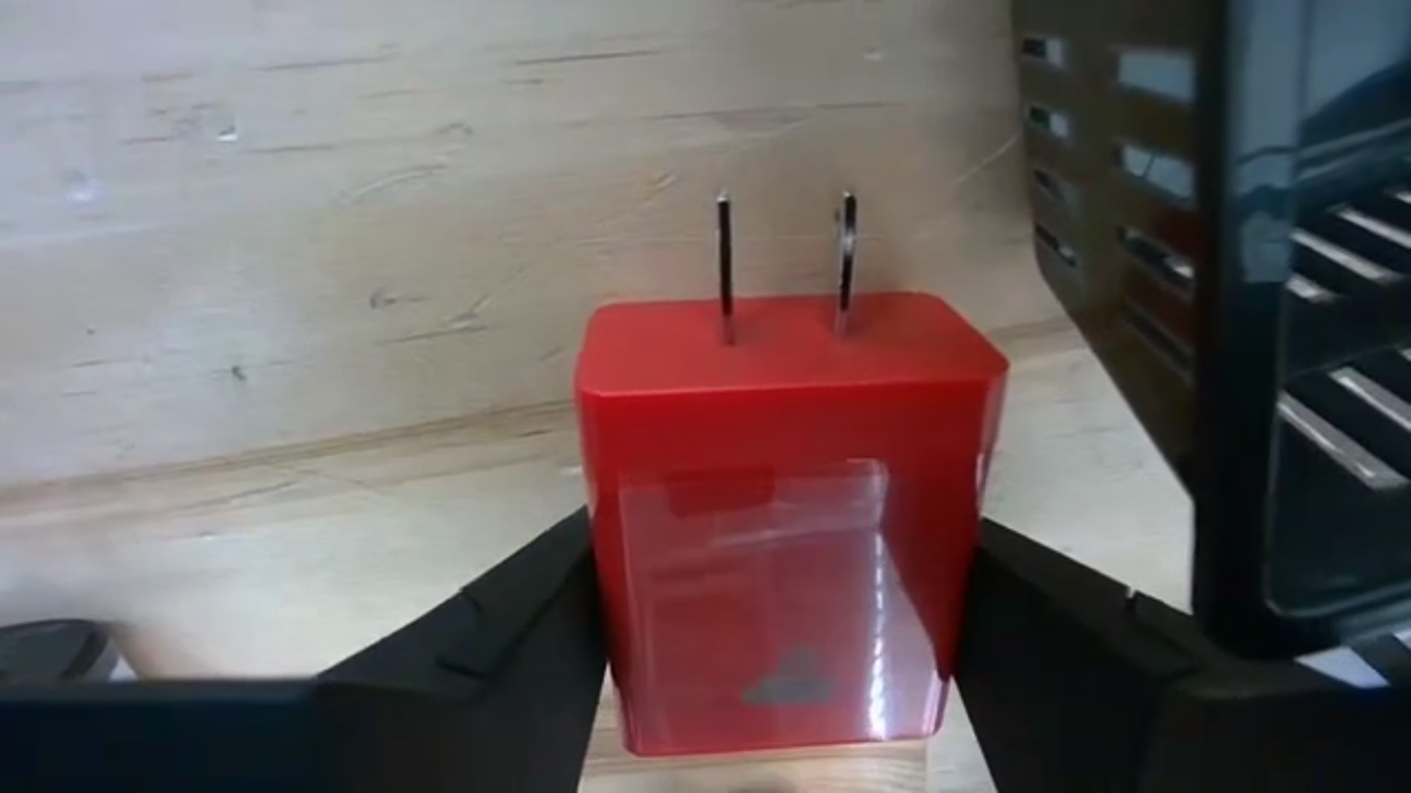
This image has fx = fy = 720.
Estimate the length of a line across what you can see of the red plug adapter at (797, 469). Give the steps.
Physical span ≈ 5.9 cm
Edges: (786, 298), (816, 742)
Span in the image = √((816 − 786)² + (742 − 298)²) = 445 px
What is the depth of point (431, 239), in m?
0.087
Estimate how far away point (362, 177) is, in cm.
8.3
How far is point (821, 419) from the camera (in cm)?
7.4
